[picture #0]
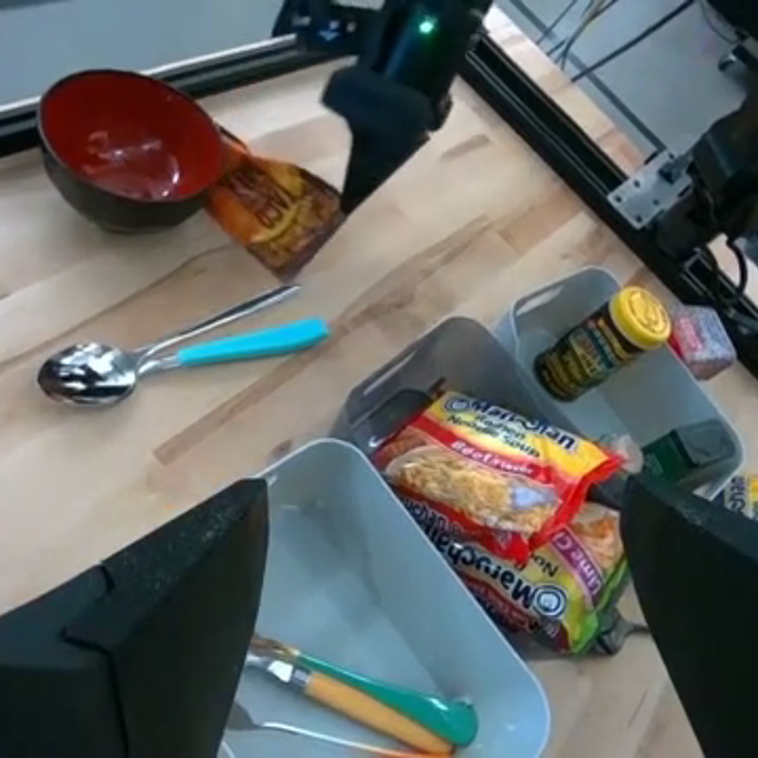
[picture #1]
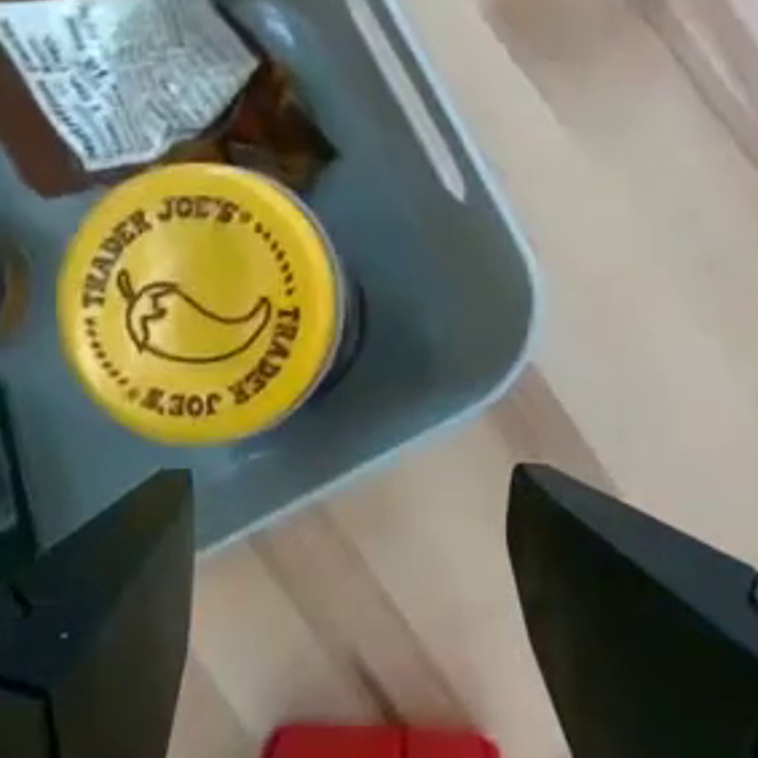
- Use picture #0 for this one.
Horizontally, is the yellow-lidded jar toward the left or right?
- Right.
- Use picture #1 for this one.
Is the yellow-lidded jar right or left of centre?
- Left.
